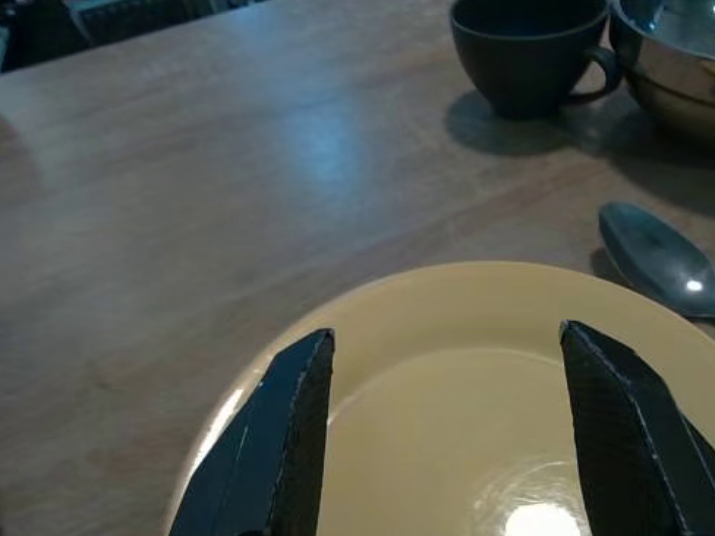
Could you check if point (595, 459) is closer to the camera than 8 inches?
Yes
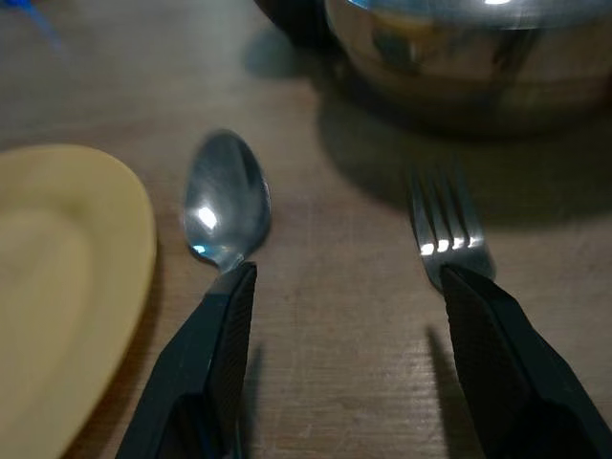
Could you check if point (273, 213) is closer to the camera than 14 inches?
Yes
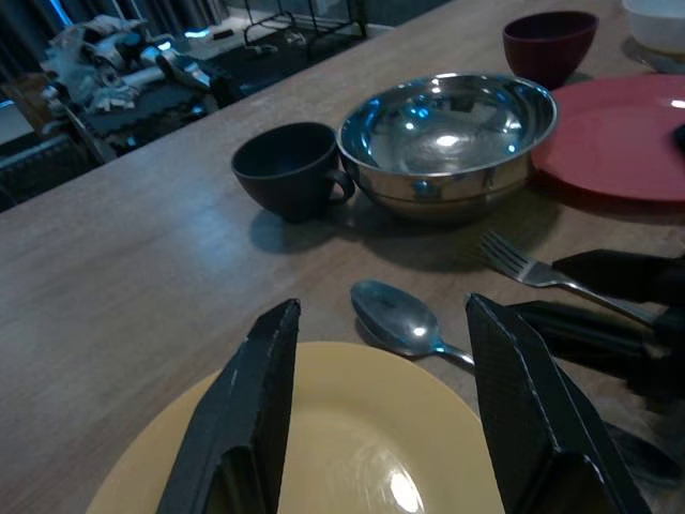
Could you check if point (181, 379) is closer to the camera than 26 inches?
Yes
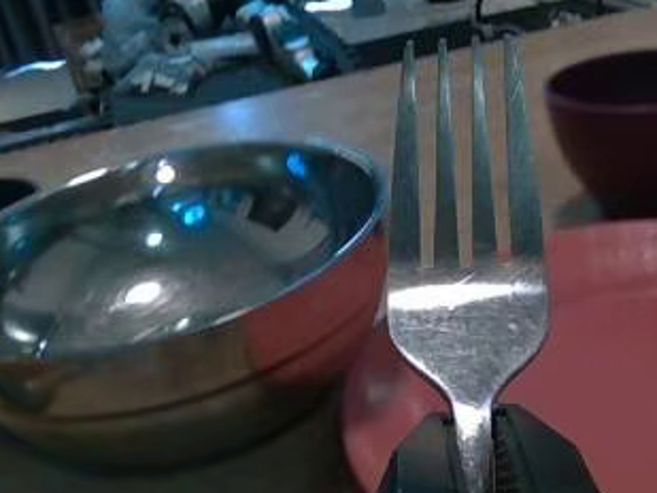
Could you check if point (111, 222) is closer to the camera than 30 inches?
Yes
